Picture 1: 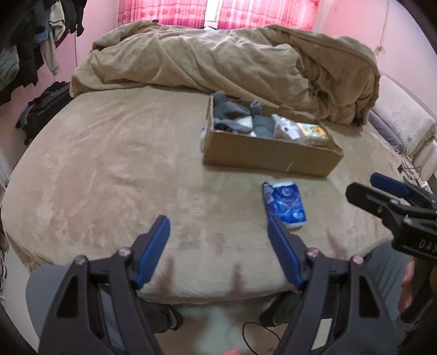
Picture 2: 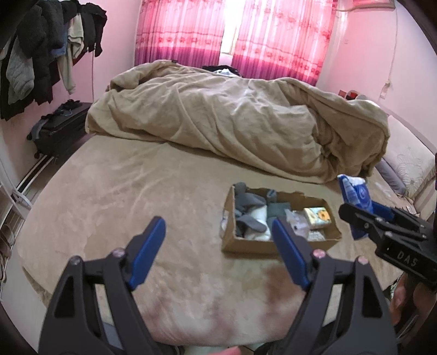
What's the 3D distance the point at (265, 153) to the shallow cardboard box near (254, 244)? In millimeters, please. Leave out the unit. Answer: 303
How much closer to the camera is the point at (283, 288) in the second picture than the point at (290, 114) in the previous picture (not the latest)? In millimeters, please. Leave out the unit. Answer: 70
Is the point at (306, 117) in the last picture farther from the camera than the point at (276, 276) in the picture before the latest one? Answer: yes
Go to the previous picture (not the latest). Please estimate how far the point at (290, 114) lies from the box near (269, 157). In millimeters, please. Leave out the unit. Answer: 146
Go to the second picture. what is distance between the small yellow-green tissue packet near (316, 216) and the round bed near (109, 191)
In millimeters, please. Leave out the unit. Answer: 480
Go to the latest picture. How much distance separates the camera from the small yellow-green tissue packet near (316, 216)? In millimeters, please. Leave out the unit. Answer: 318
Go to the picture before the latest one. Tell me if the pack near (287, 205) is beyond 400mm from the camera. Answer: no
